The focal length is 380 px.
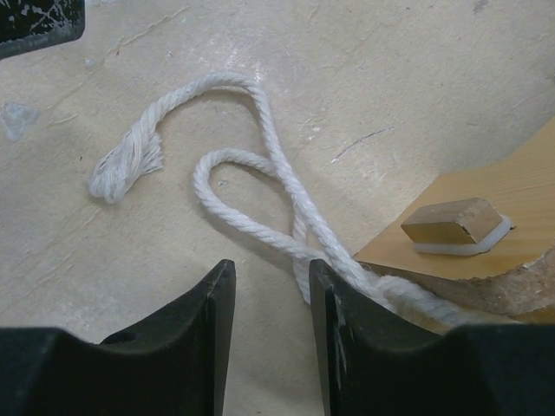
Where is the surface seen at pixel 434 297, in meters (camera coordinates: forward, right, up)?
(0.103, 0.043, -0.025)

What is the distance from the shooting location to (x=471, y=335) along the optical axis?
0.036 m

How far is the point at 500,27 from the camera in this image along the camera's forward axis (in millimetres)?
193

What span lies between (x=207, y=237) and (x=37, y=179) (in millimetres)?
82

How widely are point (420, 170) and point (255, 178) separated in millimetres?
80

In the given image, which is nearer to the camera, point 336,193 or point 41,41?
point 41,41

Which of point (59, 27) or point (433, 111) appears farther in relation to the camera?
point (433, 111)

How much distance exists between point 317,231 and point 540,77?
14.4 cm

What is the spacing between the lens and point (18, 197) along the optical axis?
6.64 inches

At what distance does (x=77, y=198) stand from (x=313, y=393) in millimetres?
141

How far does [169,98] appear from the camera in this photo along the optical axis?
175 millimetres

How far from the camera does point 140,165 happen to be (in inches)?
6.77

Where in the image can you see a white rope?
(249, 178)

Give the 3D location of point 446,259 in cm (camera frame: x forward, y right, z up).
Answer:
(10.0, 4.5, -1.4)

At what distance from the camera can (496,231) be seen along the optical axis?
0.088 metres

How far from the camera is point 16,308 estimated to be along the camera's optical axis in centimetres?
16.5

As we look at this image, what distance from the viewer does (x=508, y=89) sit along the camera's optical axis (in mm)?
191

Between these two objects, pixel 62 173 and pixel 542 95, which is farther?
pixel 542 95
